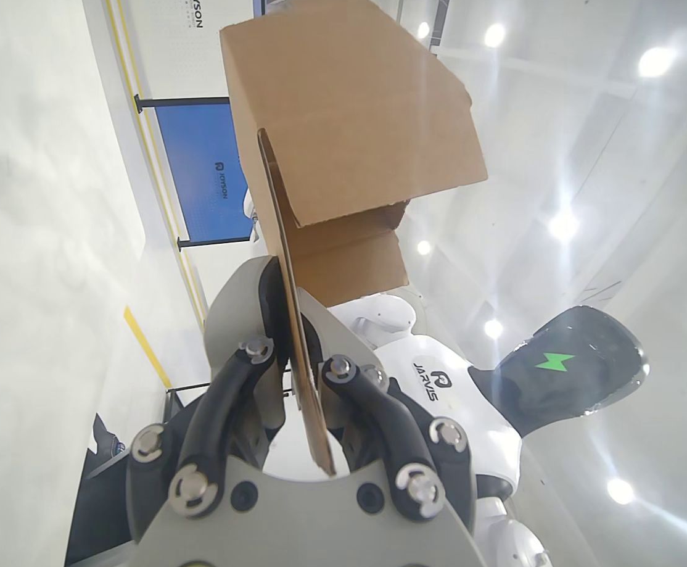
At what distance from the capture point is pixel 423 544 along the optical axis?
0.169ft

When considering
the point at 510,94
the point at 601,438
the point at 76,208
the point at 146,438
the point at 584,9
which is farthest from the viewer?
the point at 510,94

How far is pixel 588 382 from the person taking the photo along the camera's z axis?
0.51 meters

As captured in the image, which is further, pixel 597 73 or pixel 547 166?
pixel 547 166

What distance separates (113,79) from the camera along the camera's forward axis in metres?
2.02

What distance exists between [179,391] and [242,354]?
9.387 feet

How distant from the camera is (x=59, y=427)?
27.3cm

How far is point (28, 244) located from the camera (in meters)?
0.25

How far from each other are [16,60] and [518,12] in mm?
5204

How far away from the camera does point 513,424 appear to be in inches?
21.60

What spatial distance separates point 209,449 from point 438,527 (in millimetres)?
49

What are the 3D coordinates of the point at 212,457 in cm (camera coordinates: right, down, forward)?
(-2.8, 3.8, 6.0)

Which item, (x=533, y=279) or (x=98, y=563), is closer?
(x=98, y=563)

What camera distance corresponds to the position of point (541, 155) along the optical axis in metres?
3.97

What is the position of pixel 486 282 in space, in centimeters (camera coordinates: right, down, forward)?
(224.0, -0.9, 485.1)

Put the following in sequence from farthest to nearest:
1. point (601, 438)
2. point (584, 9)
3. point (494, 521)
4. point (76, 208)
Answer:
point (601, 438) > point (584, 9) > point (494, 521) > point (76, 208)

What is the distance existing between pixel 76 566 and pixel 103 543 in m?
0.09

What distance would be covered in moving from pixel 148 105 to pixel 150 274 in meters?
1.47

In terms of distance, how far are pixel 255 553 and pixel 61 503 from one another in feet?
1.30

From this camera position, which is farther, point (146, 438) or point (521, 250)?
point (521, 250)

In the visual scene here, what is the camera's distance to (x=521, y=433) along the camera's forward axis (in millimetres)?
561

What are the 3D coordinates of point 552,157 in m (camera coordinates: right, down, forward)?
(2.618, -1.581, 3.869)

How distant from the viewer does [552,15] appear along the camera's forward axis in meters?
3.36
